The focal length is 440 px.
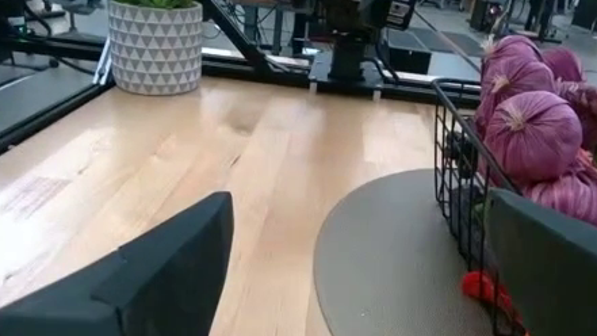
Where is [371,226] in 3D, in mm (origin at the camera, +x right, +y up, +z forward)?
(68, -53, 401)

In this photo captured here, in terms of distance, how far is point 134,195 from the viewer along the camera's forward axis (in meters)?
0.42

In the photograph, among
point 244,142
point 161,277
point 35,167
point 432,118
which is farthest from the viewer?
point 432,118

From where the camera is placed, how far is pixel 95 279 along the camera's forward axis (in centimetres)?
6.7

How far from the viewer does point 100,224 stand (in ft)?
1.23

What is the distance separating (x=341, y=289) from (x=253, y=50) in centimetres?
53.4

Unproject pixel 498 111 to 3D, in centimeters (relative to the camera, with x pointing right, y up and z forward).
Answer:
(11.5, 3.2, 24.1)

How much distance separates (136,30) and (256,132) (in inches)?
9.25

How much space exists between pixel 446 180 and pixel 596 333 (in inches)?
15.89

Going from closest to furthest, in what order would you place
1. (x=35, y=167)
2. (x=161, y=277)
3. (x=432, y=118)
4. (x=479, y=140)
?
(x=161, y=277) → (x=479, y=140) → (x=35, y=167) → (x=432, y=118)

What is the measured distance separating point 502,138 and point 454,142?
0.497 ft

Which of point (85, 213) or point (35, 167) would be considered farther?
point (35, 167)

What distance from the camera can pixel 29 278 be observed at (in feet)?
1.03

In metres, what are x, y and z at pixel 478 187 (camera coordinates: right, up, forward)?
(0.147, -0.016, 0.347)

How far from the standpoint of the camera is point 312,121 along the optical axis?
0.63 m

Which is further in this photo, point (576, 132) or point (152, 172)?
point (152, 172)

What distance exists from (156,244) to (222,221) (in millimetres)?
20

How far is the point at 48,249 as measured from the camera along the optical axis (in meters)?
0.34

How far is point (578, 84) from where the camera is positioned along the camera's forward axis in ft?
1.01

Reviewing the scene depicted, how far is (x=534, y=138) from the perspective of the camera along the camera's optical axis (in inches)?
8.72

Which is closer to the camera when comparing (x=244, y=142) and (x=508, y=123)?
(x=508, y=123)

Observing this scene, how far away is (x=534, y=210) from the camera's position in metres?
0.09

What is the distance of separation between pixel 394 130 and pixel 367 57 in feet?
0.61
